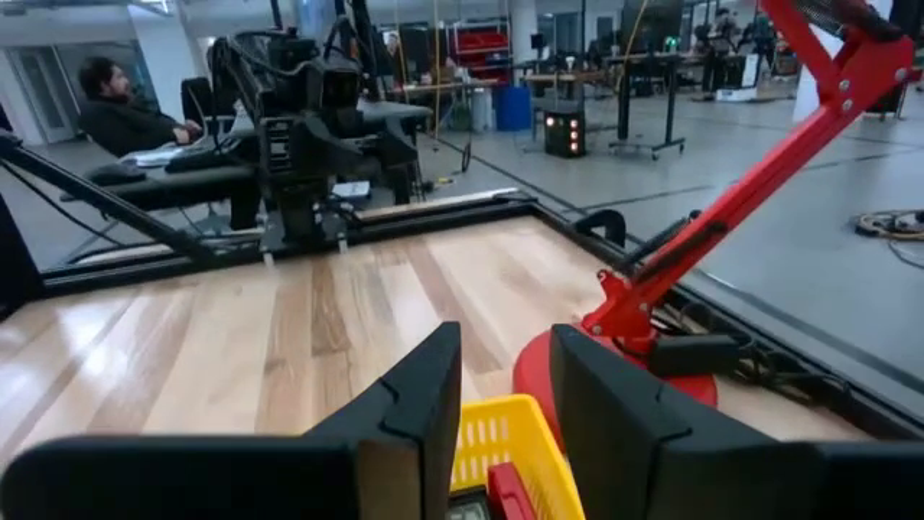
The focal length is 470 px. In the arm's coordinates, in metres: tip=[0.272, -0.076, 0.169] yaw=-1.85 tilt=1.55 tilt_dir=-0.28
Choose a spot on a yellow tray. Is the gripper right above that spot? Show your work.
Yellow tray: at (497, 432)
Where the gripper would land: below the image
Error right in the image ≈ -0.001 m
Error up in the image ≈ 0.134 m
Image right, in the arm's axes = (cos(yaw), sin(yaw)) = (cos(-1.85), sin(-1.85)) = (-0.276, -0.961)
Image up, in the arm's axes = (-sin(yaw), cos(yaw)) = (0.961, -0.276)
Move = error right * image right + error up * image up = -0.001 * (-0.276, -0.961) + 0.134 * (0.961, -0.276) = (0.129, -0.036) m
Goal = tip + move = (0.272, -0.076) + (0.129, -0.036) = (0.401, -0.112) m
Distance to move = sqrt(0.129^2 + (-0.036)^2) = 0.134 m
Lined up (within 0.02 m)? 0.134 >= 0.02, so no
